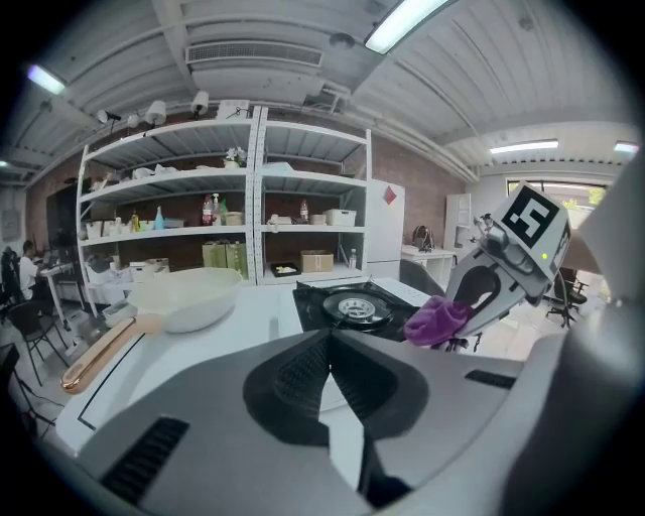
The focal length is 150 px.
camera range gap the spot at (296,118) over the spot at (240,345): 1.26 m
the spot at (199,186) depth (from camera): 1.16 m
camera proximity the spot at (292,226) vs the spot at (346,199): the spot at (292,226)
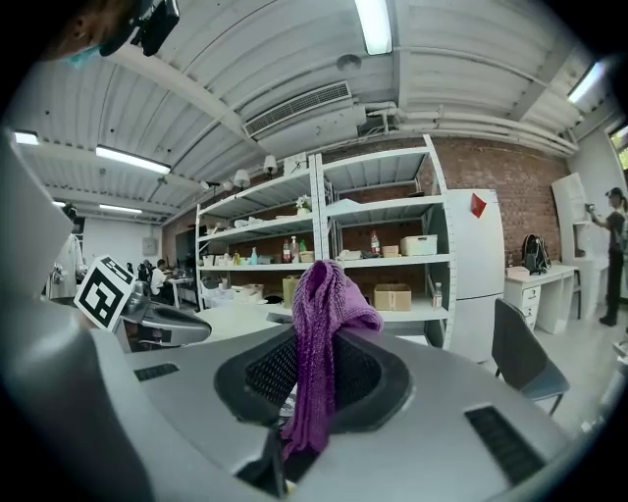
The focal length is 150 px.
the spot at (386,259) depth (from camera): 1.02 m
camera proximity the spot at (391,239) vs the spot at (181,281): the spot at (391,239)
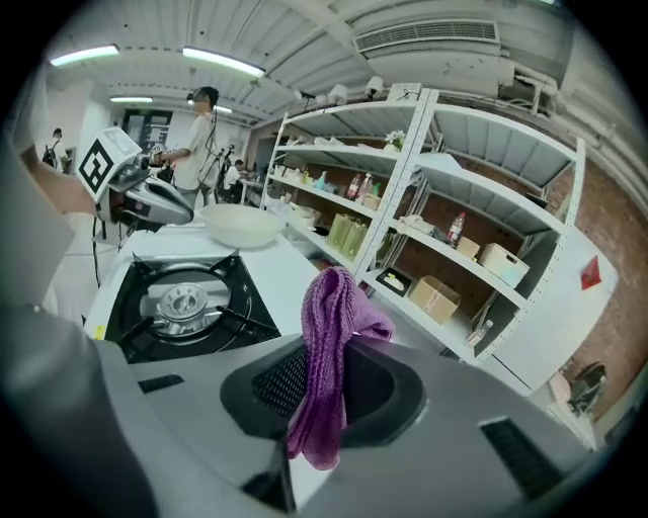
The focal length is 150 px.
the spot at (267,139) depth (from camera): 2.47 m
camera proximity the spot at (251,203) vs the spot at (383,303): the spot at (383,303)
